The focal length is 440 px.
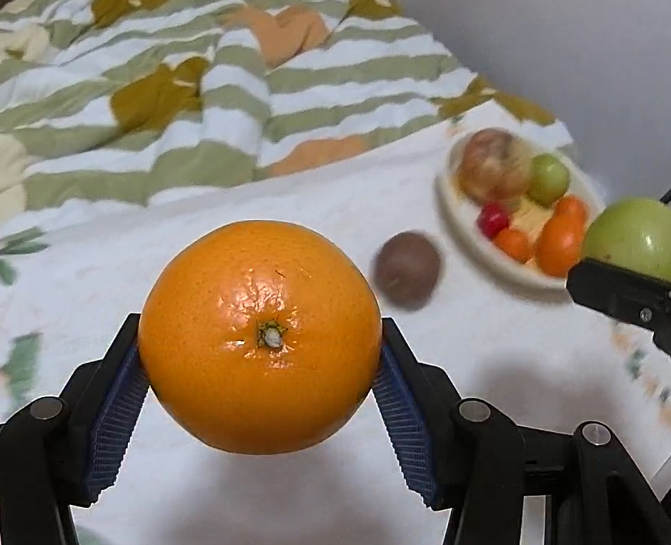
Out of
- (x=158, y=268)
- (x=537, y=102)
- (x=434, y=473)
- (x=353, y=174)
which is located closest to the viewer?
(x=434, y=473)

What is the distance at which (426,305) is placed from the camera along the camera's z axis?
13.71 inches

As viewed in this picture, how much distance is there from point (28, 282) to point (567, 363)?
1.473 feet

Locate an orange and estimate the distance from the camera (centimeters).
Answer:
[260, 336], 8.4 centimeters

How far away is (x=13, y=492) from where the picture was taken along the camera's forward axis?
4.8 cm

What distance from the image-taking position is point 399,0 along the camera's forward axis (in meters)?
1.215

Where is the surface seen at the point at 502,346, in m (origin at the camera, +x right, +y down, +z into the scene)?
(0.138, 0.063, 0.341)

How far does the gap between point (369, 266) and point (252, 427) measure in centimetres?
27.8

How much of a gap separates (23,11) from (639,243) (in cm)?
123.0

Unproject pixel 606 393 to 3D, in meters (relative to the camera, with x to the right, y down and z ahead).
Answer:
(0.246, 0.115, 0.332)

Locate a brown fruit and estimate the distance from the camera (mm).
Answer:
[409, 261], 321 mm

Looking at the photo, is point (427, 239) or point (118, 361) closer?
point (118, 361)

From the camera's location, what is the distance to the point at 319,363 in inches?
3.48

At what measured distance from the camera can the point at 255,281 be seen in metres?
0.087

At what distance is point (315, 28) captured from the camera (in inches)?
34.12

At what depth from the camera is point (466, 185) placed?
15.79 inches

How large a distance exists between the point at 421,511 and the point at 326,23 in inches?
38.03

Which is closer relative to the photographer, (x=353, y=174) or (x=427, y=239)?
(x=427, y=239)

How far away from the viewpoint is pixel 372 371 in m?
0.103
